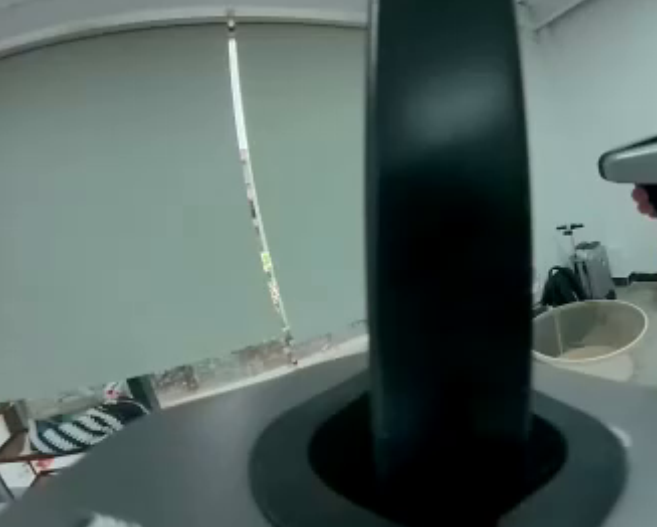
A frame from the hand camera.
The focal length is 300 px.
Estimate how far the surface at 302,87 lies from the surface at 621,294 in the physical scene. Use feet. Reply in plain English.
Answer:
Around 9.9 feet.
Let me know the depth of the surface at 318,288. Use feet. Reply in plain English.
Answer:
Depth: 5.7 feet.
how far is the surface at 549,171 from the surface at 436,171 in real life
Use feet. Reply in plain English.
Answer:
Looks like 9.2 feet.
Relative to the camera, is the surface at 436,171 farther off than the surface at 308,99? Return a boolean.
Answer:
false
